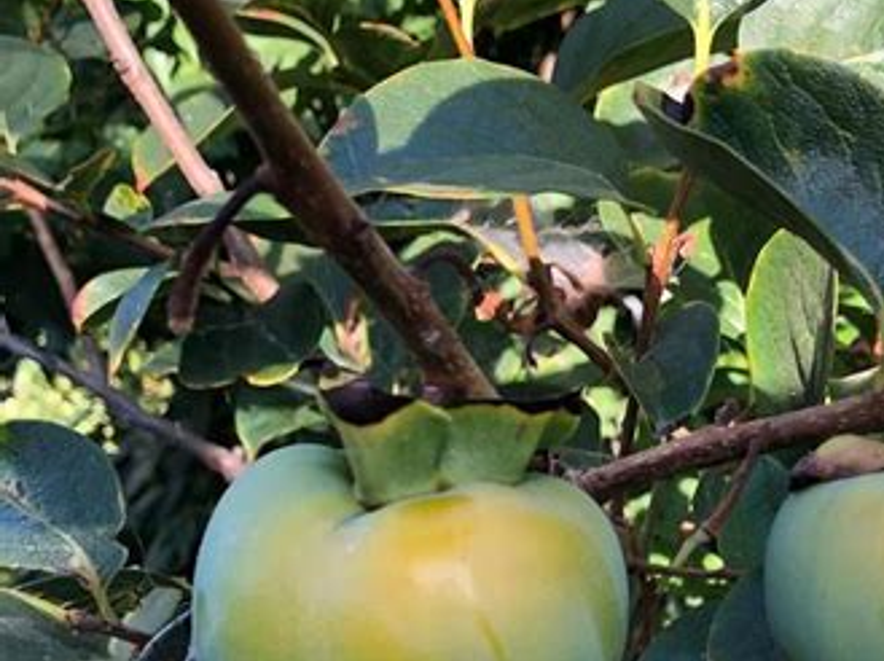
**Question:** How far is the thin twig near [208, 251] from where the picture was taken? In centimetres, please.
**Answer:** 34.2

